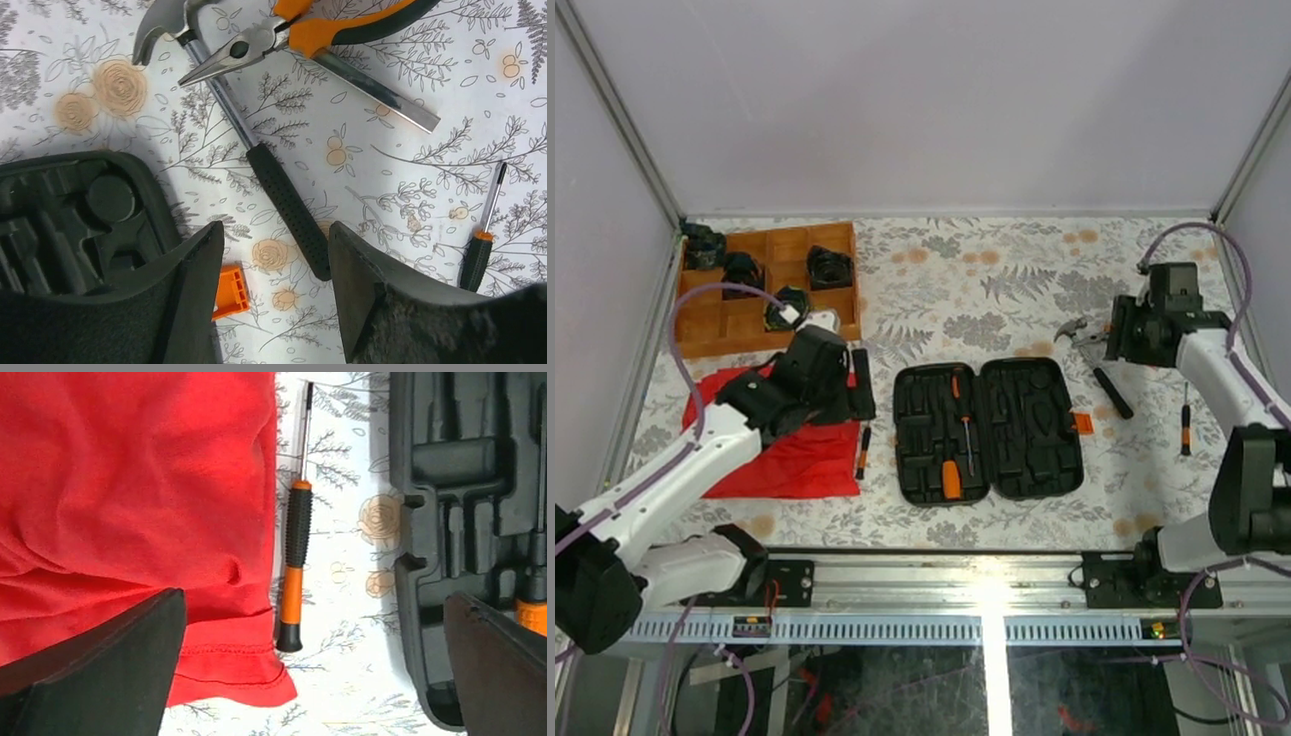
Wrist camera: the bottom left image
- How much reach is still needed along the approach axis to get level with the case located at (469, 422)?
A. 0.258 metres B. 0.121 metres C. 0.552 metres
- B
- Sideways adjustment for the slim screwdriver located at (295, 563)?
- 0.012 metres to the left.
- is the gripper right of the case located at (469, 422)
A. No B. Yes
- A
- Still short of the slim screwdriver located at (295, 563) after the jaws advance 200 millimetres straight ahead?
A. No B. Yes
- A
